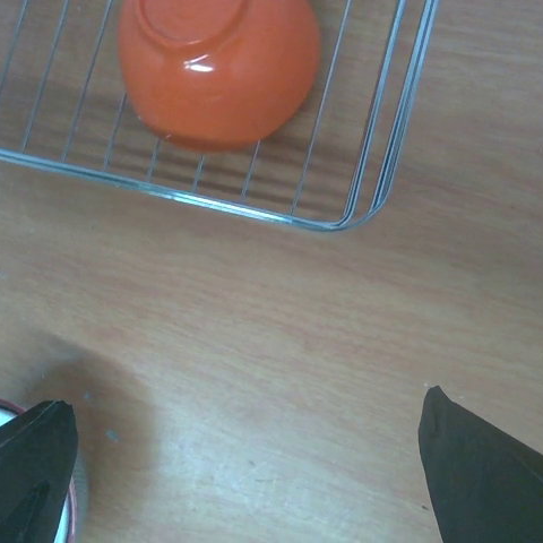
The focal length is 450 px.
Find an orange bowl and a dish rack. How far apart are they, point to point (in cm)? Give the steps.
Orange bowl: at (220, 72), depth ≈ 21.4 cm
Dish rack: at (6, 79), depth ≈ 32.2 cm
Difference across the image ≈ 16.8 cm
Depth difference = 32.2 - 21.4 = 10.8 cm
Total distance = sqrt(difference across the image^2 + depth difference^2) = sqrt(16.8^2 + 10.8^2) = 20.0 cm
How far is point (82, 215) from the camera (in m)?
0.299
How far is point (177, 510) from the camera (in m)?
0.267
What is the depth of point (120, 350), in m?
0.284
